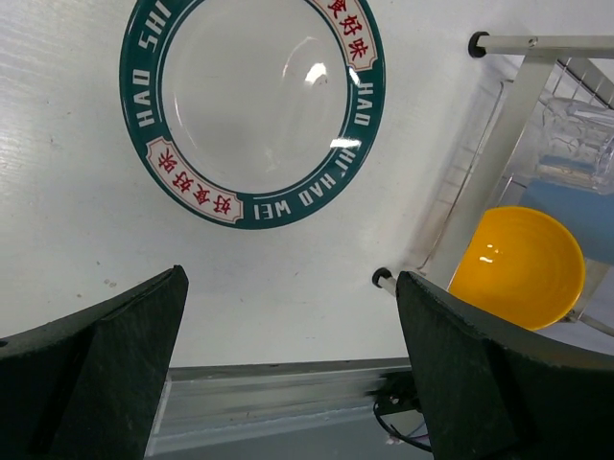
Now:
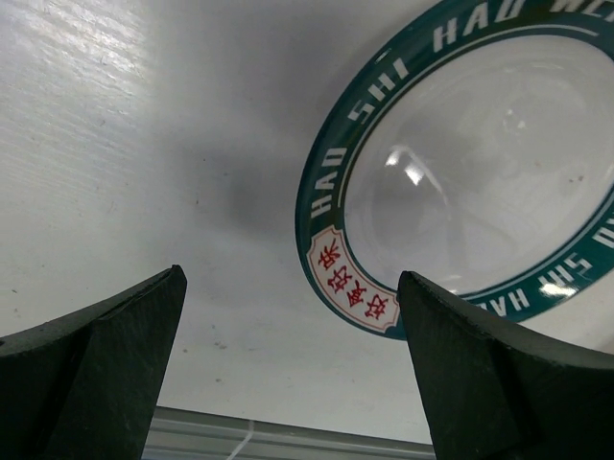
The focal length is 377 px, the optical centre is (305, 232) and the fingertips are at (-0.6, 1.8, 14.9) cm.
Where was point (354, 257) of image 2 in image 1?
[190, 165]
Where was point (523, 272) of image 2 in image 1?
[323, 160]
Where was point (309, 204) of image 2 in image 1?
[134, 115]
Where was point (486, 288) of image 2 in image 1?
[303, 178]
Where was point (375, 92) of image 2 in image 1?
[152, 26]
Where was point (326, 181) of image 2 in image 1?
[142, 97]
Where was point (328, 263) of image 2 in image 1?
[168, 167]
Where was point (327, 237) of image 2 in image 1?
[160, 145]
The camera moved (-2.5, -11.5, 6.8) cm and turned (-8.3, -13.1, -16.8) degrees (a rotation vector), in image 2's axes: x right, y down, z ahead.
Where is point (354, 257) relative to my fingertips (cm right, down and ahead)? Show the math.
Same point in image 1: (190, 165)
Lens distortion: small
Without the rotation = (190, 165) rotated by (8.3, 13.1, 16.8) degrees = (308, 92)
Parallax in y = 92 − 257 = -165 px
Pixels from centre = 92 − 232 = -140 px
Depth = (focal length × move down − pixels from centre × move ahead) / parallax = (377 × (-11.5) − (-140) × 6.8) / (-165) = (-4335.5 − (-952)) / (-165) = -3383.5 / (-165) = 20.5 cm
Right of the camera = (x − centre x) × depth / focal length = (354 − 305) × 20.5 / 377 = 2.7 cm
Down from the camera = (y − centre y) × depth / focal length = (257 − 232) × 20.5 / 377 = 1.4 cm
From the fingertips = (right, down, depth) − fingertips = (2.7, 1.4, 20.5) − (-0.6, 1.8, 14.9) = (3.3, -0.4, 5.6) cm
Between the fingers? no
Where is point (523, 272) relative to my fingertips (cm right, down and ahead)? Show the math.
Same point in image 1: (323, 160)
Lens distortion: small
Without the rotation = (323, 160) rotated by (8.3, 13.1, 16.8) degrees = (444, 120)
Parallax in y = 120 − 272 = -152 px
Pixels from centre = 120 − 232 = -112 px
Depth = (focal length × move down − pixels from centre × move ahead) / parallax = (377 × (-11.5) − (-112) × 6.8) / (-152) = (-4335.5 − (-761.6)) / (-152) = -3573.9 / (-152) = 23.5 cm
Right of the camera ≈ 13.7 cm
Down from the camera ≈ 2.5 cm
From the fingertips = (right, down, depth) − fingertips = (13.7, 2.5, 23.5) − (-0.6, 1.8, 14.9) = (14.3, 0.7, 8.6) cm
Between the fingers? no
